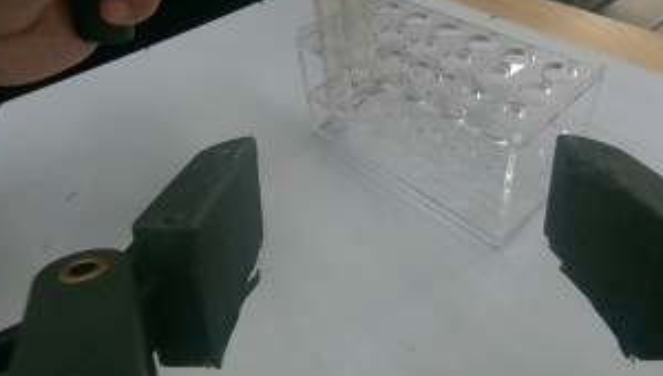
1. Compute the depth of the held tube at (350, 9) in camera coordinates. Tell me briefly.
I'd say 24.4 cm.
2. Could you estimate how far point (266, 268) is from the camera? Tell me briefly.
I'd say 25.8 cm.
3. Estimate the camera's range to point (648, 120). Tell me briefly.
30.1 cm from the camera.
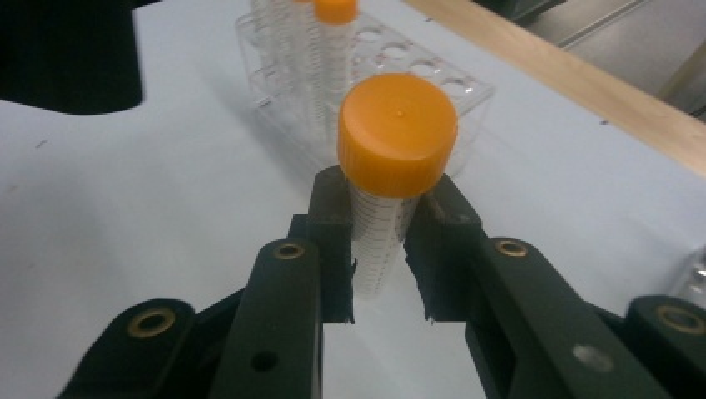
4. Compute the depth of point (571, 158) in camera coordinates. Tell me briefly.
I'd say 27.4 cm.
5. Could you estimate how far the orange-capped tube at (383, 187) is from the camera? Tell me briefly.
I'd say 6.0 cm.
6. Estimate the camera's range to point (468, 185). Tell me briefly.
25.6 cm from the camera.
